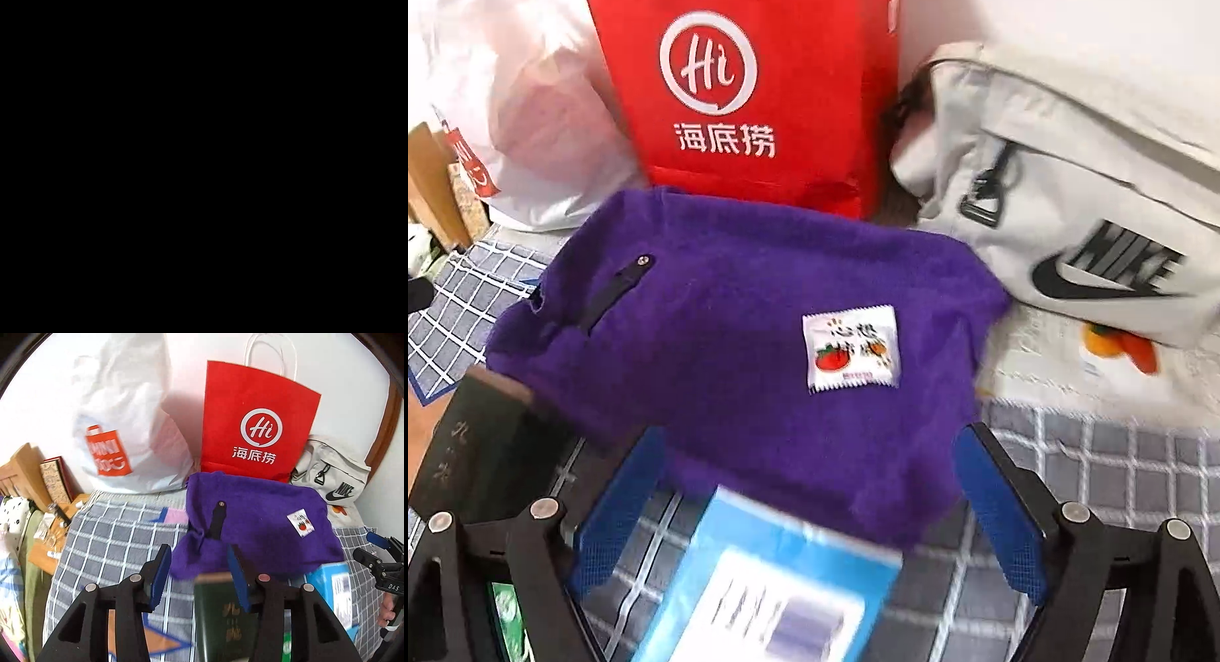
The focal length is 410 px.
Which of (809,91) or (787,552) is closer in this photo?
(787,552)

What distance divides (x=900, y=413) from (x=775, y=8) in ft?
0.878

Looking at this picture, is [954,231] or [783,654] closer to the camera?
[783,654]

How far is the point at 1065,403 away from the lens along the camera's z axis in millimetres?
242

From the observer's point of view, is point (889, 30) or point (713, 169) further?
point (713, 169)

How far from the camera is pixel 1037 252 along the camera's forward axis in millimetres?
250

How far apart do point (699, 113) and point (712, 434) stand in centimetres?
24.0

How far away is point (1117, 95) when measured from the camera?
0.595 feet

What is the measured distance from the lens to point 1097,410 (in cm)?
23.7

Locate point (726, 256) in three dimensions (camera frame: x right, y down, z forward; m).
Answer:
(-0.074, -0.062, 0.334)

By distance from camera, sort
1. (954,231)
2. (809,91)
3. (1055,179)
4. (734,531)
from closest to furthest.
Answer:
(734,531), (1055,179), (809,91), (954,231)

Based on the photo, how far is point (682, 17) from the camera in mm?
213

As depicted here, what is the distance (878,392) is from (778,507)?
109 mm

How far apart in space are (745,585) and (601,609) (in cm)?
12.2

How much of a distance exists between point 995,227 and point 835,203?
0.125 metres

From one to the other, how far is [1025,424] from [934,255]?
13.4 centimetres

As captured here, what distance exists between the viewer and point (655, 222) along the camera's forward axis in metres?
0.349

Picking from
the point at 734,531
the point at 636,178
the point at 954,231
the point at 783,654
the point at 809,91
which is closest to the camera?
the point at 783,654

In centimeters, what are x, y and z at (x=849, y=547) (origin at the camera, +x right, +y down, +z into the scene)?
(1.5, 9.0, 15.4)

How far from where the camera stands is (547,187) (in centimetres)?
32.2

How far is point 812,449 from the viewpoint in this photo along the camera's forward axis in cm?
23.7

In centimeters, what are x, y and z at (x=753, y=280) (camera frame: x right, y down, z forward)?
(-4.7, -4.0, 31.9)

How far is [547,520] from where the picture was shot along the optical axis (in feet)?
0.204
